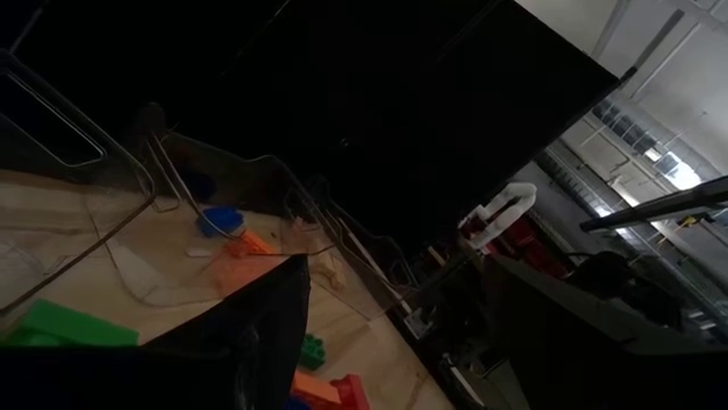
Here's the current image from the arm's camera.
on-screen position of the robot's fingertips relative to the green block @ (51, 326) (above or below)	above
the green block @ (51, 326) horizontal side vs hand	left
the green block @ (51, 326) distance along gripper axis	9.2 cm
